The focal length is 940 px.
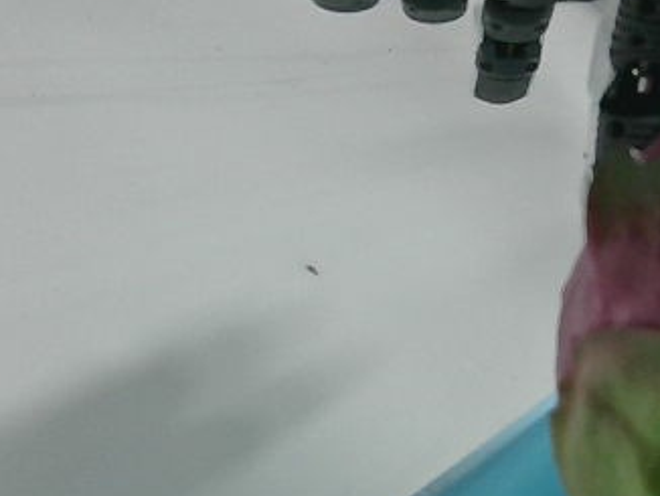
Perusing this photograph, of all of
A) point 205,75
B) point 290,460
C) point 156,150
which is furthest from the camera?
point 205,75

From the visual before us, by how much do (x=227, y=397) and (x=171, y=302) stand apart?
5.0 cm

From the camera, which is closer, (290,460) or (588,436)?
(588,436)

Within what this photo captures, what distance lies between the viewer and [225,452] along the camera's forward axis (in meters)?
0.353

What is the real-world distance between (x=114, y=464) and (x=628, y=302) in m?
0.244

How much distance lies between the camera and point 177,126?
1.617 ft

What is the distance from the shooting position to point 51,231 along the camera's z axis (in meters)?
0.391

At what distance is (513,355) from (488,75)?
29.9 cm

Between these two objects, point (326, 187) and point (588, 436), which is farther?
point (326, 187)

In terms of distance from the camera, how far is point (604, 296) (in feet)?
0.399

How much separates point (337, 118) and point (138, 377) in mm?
280

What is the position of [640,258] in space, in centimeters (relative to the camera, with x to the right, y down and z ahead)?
(4.0, 0.1, 11.7)

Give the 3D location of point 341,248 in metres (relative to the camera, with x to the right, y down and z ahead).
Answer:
(0.006, 0.000, 0.490)

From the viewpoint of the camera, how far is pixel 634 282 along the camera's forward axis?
0.117 metres

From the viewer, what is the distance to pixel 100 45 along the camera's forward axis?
512 millimetres

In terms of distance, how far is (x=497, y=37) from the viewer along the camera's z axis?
0.683 feet

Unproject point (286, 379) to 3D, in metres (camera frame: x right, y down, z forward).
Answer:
(-0.018, 0.055, 0.397)

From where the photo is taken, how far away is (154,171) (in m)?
0.456

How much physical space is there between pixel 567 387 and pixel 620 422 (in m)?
0.013

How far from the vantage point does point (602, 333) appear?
0.390 feet

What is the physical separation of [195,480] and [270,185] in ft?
0.652

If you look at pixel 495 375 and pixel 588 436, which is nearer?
pixel 588 436

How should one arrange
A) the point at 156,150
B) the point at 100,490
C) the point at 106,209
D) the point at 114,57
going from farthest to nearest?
the point at 114,57 → the point at 156,150 → the point at 106,209 → the point at 100,490
